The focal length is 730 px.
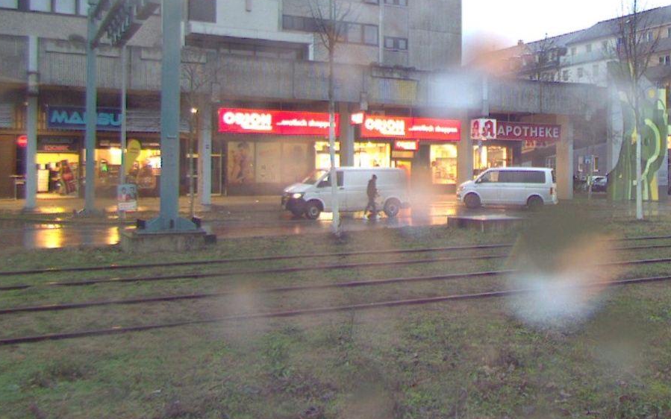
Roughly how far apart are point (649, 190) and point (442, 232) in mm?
33842

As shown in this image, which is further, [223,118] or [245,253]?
[223,118]

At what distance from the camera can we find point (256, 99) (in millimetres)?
41554

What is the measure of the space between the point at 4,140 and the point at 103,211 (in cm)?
1232

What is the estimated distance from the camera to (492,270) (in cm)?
971

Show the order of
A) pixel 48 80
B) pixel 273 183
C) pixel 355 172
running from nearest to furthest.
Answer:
pixel 355 172
pixel 48 80
pixel 273 183

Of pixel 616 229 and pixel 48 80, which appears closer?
pixel 616 229

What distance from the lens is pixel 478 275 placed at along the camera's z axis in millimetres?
9179

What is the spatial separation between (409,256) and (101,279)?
4418mm

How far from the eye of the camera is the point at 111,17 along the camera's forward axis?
22.6 metres

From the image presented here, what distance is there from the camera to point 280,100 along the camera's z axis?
138 ft

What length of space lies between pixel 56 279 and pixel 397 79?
29.2 metres

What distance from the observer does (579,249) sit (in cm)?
1219

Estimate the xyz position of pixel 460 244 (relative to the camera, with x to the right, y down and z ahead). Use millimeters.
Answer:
(2261, 609, 13082)

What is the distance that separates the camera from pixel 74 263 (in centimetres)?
1101

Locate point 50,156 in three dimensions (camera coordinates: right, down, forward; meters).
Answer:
(-16.80, -3.14, 46.68)

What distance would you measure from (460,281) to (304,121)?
2842 cm

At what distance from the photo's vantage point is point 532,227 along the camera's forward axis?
54.0 ft

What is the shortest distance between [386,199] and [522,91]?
46.4ft

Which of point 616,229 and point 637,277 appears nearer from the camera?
point 637,277

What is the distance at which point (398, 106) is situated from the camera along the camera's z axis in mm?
44924

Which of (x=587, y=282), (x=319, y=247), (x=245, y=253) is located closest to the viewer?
(x=587, y=282)

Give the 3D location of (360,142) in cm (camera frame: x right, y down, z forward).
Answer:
(193, -469, 5359)
